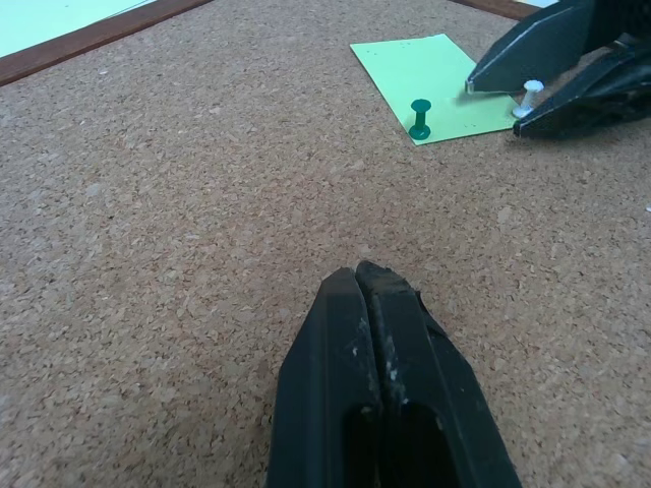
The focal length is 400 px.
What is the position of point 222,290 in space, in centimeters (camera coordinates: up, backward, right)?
(-1.1, -10.5, -2.7)

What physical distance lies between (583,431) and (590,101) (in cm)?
10.7

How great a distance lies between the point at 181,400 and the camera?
0.09 metres

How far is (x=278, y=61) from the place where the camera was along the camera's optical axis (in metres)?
0.17

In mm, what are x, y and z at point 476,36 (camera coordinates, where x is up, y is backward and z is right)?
(105, -198, 75)

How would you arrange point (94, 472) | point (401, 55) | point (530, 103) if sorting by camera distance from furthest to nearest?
1. point (401, 55)
2. point (530, 103)
3. point (94, 472)

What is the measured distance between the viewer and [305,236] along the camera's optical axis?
0.12 metres

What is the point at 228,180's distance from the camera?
0.13 m

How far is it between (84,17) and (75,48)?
32 mm

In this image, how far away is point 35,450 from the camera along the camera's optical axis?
0.08 metres

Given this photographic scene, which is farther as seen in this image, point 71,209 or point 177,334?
point 71,209

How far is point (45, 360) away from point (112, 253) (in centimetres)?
3.1

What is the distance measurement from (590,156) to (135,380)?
160 mm

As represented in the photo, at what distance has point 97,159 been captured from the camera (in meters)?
0.13

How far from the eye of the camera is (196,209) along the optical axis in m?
0.12

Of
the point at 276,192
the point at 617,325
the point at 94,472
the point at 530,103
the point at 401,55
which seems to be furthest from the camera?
the point at 401,55

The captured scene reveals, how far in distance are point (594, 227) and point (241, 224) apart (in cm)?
10.7

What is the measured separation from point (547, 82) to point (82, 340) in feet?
0.62

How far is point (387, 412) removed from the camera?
58mm

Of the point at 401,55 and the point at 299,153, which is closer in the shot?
the point at 299,153

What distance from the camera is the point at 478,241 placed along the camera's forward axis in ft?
0.38

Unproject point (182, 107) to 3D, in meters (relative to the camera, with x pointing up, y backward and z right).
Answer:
(0.054, -0.153, -0.055)

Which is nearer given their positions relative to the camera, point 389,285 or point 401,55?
point 389,285
